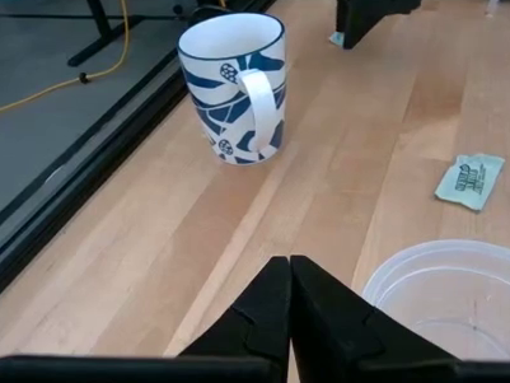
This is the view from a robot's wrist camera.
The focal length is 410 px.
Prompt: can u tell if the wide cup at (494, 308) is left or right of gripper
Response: right

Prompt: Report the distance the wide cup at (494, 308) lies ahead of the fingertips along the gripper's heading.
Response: ~3.9 in

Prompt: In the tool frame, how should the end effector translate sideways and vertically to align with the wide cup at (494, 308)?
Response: right: 5.1 in; down: 3.0 in

